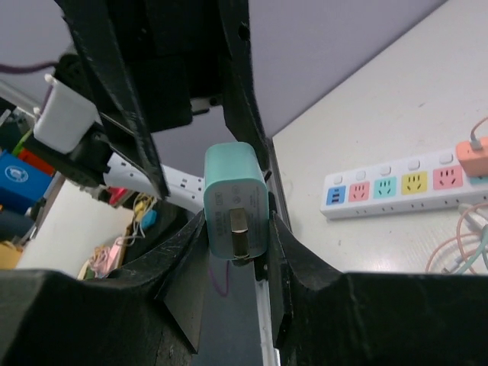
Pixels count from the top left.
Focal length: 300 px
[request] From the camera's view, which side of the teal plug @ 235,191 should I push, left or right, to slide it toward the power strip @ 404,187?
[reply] Left
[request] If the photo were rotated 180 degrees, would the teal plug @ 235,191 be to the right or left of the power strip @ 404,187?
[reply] Right
